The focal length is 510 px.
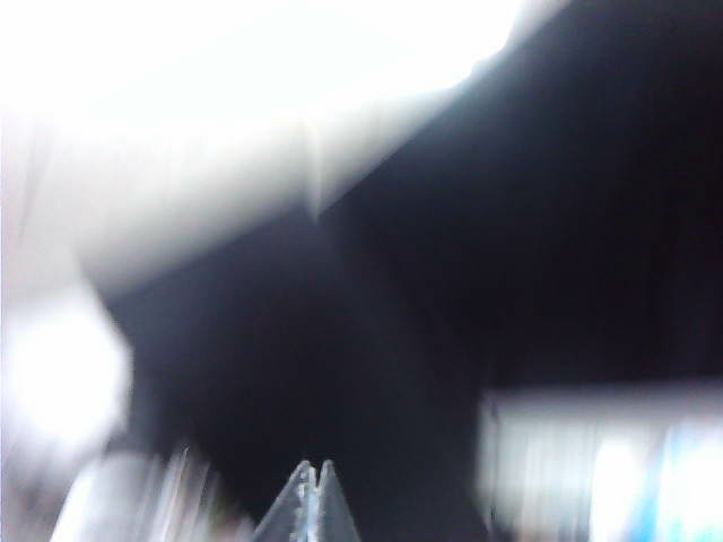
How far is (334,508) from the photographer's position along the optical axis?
0.083 m

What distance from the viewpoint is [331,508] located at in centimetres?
8.3

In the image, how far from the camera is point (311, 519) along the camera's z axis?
0.268ft
